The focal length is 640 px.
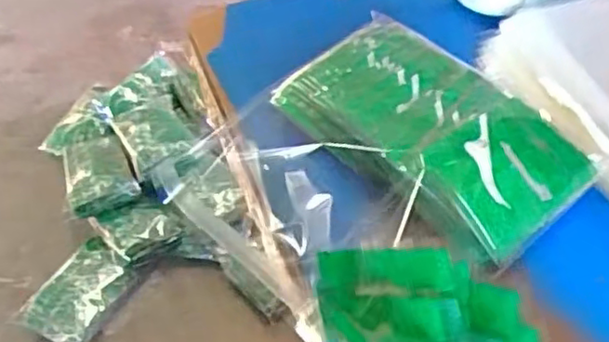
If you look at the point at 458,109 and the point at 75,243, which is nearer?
the point at 458,109

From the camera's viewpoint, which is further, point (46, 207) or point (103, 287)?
point (46, 207)

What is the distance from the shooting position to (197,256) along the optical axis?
138.4 centimetres

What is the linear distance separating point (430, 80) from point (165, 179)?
914mm

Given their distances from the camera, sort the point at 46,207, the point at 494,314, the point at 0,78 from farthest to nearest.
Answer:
the point at 0,78 → the point at 46,207 → the point at 494,314

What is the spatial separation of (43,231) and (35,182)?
0.197 metres

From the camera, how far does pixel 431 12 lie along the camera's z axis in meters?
0.770

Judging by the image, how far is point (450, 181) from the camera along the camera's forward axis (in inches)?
20.76

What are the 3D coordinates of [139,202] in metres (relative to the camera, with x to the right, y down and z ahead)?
(-0.364, 0.068, 1.398)

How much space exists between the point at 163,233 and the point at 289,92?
32.28 inches

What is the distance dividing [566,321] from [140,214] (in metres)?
1.011

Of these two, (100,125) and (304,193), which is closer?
(304,193)

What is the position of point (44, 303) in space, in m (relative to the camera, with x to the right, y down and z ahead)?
(-0.524, 0.267, 1.281)

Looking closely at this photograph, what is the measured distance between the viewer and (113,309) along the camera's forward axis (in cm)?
134.7

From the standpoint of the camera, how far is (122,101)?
1.616 m

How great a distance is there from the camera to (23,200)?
1523 mm

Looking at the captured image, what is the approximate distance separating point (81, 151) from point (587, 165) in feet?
4.177

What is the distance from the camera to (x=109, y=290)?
1.309 metres

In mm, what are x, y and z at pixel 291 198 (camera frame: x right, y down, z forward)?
(-12, 26, 609)

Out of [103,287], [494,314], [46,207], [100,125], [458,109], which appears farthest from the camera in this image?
[100,125]

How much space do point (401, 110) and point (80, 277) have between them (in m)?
0.941

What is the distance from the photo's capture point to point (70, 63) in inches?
74.10

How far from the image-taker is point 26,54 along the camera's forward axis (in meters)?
1.897
